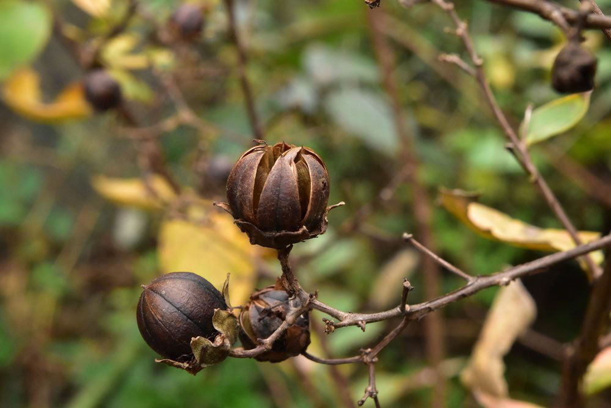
Can you estimate how long the twig at pixel (x=436, y=258) is in centimetres?
-> 1.0 cm
Depth to the yellow leaf at pixel (x=509, y=226), please.
A) 3.0 cm
B) 6.2 cm
C) 26.7 cm
D) 12.8 cm
-> D)
Quick check: how far is the yellow leaf at pixel (x=509, y=226) from the twig at pixel (x=436, y=258)?
A) 2.4 cm
B) 4.9 cm
-> A)
Please tell me the depth of the twig at pixel (x=436, y=258) as seen from the camera.
A) 5.2 cm
B) 10.9 cm
-> B)
